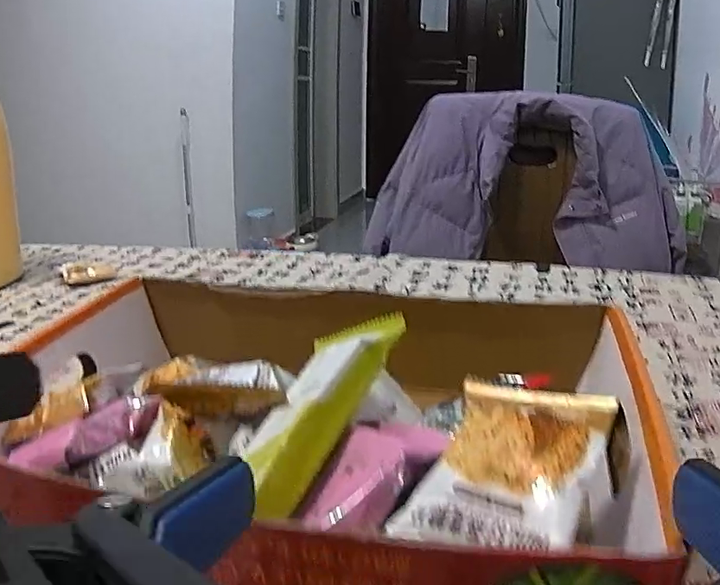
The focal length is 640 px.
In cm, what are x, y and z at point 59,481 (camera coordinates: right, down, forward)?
(-11.4, 6.8, 21.3)

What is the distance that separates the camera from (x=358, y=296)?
0.409 metres

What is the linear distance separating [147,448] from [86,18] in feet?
10.351

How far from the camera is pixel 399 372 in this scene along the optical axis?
41.7 cm

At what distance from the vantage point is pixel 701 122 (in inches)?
86.45

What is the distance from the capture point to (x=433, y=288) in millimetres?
634

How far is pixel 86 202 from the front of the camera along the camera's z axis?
120.30 inches

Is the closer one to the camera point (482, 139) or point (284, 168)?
point (482, 139)

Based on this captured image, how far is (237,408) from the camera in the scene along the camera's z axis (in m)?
0.300

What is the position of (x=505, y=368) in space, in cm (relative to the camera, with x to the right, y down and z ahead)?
(9.1, 4.8, 39.8)

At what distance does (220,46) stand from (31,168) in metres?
1.265

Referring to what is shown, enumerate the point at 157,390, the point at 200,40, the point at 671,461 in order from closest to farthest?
the point at 671,461
the point at 157,390
the point at 200,40

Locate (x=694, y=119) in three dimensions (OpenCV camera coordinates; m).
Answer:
(1.337, -0.724, 2.303)

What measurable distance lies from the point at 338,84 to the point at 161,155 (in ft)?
5.506

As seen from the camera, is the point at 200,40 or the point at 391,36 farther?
the point at 391,36

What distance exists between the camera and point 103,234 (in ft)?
10.120

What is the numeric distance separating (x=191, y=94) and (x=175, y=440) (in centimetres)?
278.1

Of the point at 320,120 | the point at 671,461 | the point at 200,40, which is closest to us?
the point at 671,461

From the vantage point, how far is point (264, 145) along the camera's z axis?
126.31 inches

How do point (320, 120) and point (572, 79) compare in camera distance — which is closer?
point (572, 79)

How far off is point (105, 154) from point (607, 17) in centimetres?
249.1

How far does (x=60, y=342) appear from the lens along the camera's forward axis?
1.171 feet

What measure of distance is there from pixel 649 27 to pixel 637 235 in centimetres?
207.0
